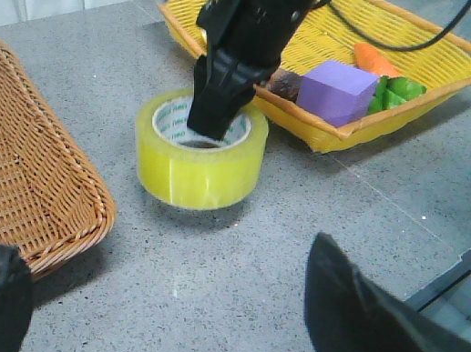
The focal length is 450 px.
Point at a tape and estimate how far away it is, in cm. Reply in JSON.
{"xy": [192, 171], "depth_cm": 34.7}
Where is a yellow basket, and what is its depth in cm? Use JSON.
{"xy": [441, 66], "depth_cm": 56.3}
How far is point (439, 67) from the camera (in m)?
0.565
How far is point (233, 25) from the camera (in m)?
0.327
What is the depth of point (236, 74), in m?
0.334
